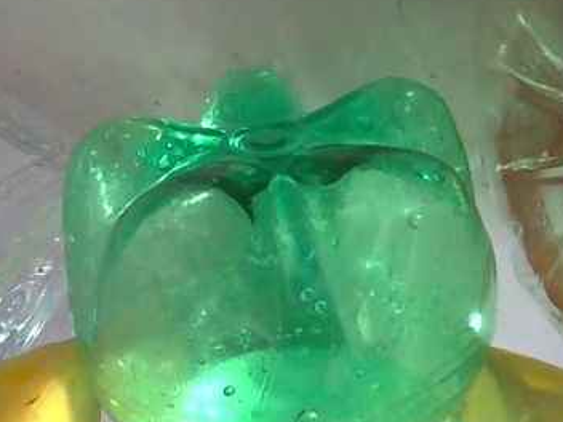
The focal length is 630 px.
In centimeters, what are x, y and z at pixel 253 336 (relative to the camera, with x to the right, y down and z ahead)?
(-0.4, 1.6, 8.2)

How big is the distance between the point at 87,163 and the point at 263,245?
1.27 inches

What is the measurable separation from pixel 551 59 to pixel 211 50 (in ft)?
0.211

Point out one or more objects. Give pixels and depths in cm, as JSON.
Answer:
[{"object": "green bottle", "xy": [277, 267], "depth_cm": 8.2}]

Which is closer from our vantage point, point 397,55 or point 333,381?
point 333,381

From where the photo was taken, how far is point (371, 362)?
0.274 ft

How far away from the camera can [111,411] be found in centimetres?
9.1

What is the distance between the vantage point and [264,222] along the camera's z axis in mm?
83

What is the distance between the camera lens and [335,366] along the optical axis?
8.3 centimetres

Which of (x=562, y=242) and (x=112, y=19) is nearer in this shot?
(x=562, y=242)

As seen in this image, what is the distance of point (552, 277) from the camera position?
81mm

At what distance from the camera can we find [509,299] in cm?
13.0

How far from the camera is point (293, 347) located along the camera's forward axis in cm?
8.2

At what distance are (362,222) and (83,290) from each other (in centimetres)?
4.1

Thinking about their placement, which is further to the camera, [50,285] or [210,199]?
[50,285]

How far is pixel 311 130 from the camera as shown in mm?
98

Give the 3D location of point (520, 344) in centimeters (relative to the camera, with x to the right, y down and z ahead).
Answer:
(5.0, 2.8, 13.5)
